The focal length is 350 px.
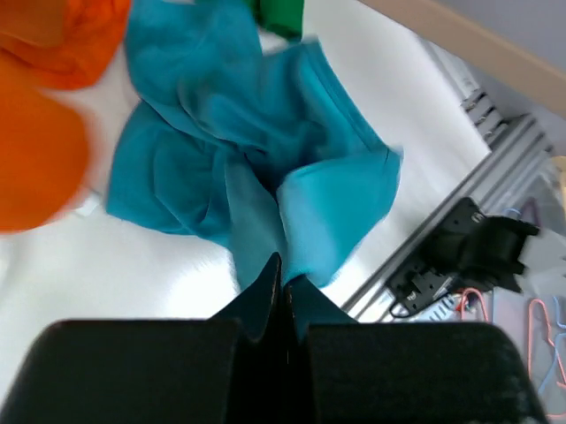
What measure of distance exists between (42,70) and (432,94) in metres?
0.52

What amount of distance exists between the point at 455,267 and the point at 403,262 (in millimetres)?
70

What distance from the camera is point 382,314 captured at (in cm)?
49.0

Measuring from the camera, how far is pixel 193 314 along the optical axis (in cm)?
41.2

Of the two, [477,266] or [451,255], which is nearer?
[477,266]

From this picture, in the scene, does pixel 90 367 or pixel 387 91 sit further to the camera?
pixel 387 91

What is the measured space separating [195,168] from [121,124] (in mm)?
97

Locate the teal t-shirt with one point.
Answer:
(256,150)

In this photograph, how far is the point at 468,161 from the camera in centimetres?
55.5

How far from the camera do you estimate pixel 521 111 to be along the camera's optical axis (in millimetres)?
596

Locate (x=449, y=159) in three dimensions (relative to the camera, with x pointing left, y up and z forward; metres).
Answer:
(-0.259, 0.088, 0.544)

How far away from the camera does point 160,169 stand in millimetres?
396

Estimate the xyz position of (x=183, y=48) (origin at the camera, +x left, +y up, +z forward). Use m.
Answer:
(0.124, 0.202, 0.415)

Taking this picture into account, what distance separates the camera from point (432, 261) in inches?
19.75

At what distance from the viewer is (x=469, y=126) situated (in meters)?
0.56

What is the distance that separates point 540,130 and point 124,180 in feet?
2.20

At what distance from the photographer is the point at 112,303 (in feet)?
1.27
